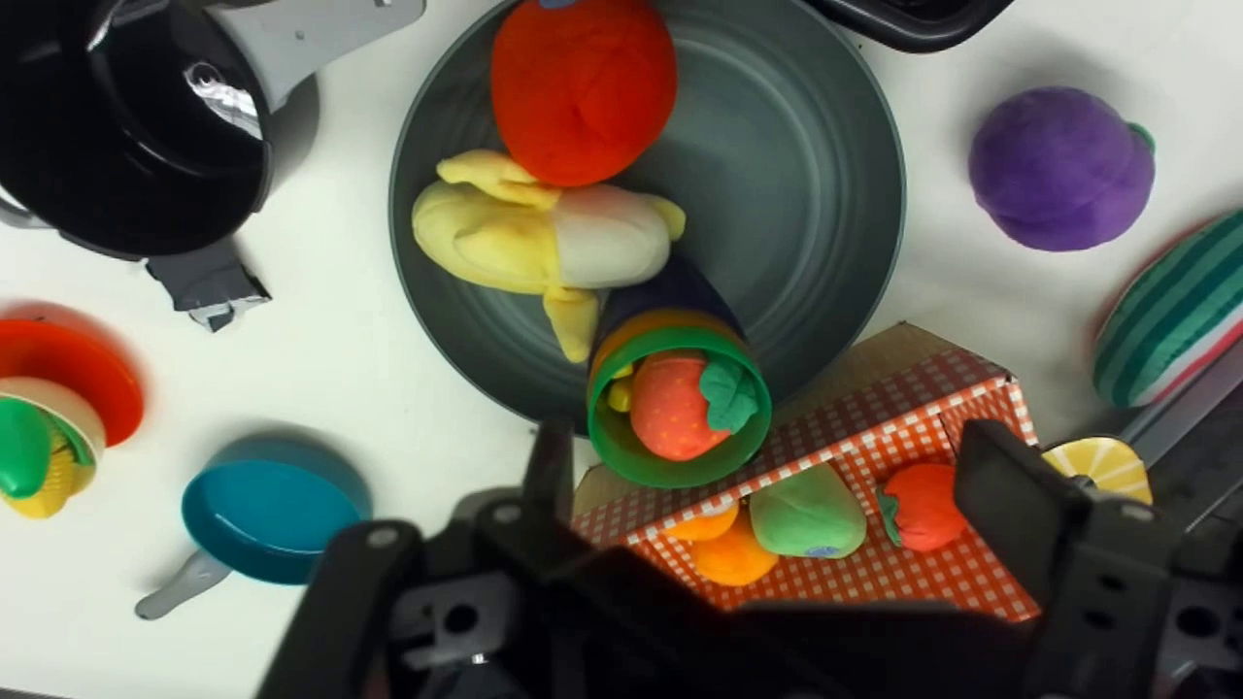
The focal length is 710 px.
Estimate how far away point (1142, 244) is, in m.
0.393
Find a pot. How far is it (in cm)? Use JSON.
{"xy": [161, 100], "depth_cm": 33.1}
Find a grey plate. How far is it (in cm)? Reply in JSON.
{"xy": [774, 156], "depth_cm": 35.6}
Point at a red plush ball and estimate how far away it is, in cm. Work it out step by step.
Location: (585, 61)
Edges: (492, 93), (675, 93)
Span in the image = 675 − 492 = 183 px
Physical span ≈ 7.3 cm
Depth = focal length × physical span / span in the image = 710 × 7.3 / 183 = 28.3 cm
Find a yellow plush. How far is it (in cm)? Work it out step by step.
Location: (524, 236)
Edges: (451, 158), (626, 285)
Span in the image = √((626 − 451)² + (285 − 158)²) = 216 px
Physical span ≈ 9.3 cm
Depth = focal length × physical span / span in the image = 710 × 9.3 / 216 = 30.6 cm
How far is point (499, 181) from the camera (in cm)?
30.8
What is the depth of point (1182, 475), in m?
0.395
